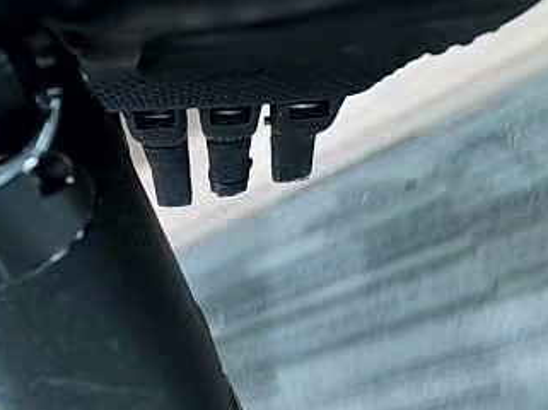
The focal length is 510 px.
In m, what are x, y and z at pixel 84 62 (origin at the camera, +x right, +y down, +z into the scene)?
(-0.024, -0.019, 0.065)

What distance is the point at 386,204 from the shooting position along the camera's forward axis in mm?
607

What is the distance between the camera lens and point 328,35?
0.218 feet

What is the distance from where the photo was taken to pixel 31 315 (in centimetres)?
6.2

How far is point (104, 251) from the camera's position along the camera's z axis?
2.60 inches

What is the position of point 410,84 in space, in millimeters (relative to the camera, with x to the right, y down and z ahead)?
(125, -113, 537)

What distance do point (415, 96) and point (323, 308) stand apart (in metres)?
0.246

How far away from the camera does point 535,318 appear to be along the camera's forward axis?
1.745 ft

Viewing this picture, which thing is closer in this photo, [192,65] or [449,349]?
[192,65]

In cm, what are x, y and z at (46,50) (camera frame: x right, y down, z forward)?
(-2.7, -1.9, 5.9)

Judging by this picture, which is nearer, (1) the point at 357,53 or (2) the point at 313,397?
(1) the point at 357,53

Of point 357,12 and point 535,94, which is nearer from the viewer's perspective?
point 357,12

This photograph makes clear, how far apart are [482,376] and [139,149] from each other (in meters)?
0.494

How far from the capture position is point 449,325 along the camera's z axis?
1.832 feet

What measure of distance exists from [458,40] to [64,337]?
0.065 meters

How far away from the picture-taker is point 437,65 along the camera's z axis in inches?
20.75

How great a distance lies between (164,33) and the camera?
61 mm

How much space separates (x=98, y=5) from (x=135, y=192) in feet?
0.090

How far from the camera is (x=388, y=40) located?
70 mm
